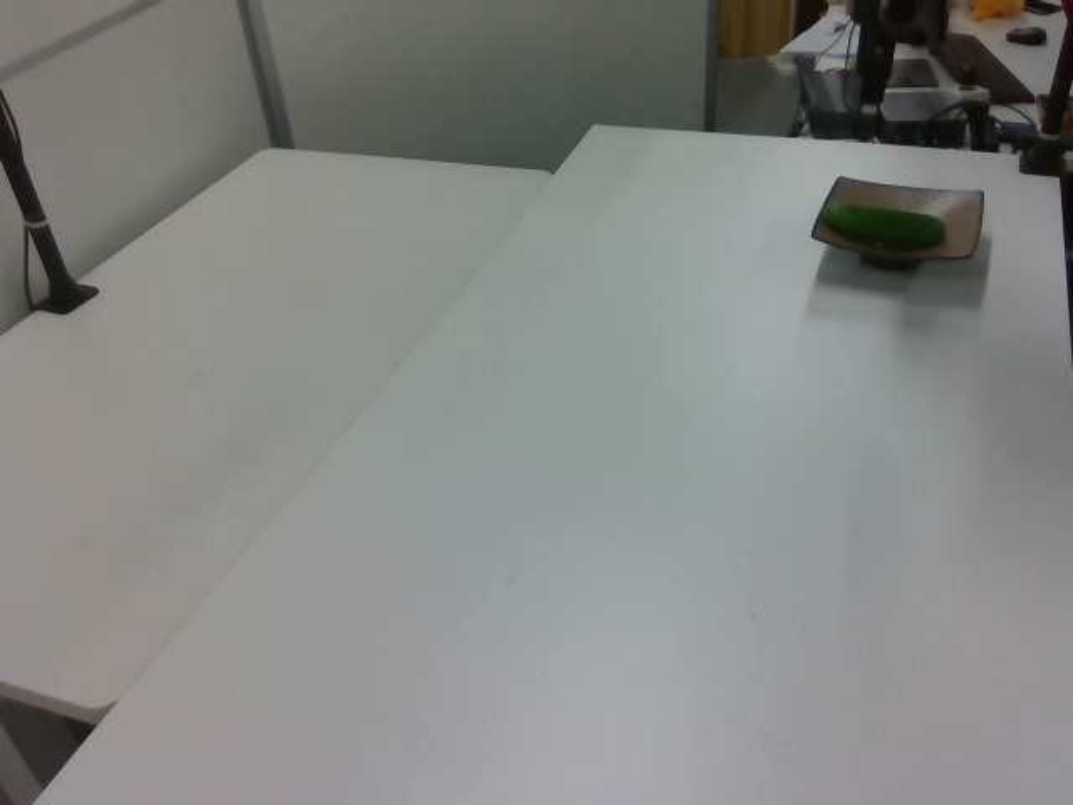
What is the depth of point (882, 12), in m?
1.140
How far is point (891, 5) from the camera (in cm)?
113.5
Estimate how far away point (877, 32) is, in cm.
115.5
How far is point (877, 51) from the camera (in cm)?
114.0
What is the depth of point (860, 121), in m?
1.212
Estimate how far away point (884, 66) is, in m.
1.144
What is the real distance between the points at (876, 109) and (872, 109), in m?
0.008
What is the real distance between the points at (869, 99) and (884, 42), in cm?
6.3
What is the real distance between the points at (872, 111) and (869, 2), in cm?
12.1
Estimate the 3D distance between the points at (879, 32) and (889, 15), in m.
0.020
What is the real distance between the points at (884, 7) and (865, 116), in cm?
12.1
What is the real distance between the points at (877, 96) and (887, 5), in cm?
9.6
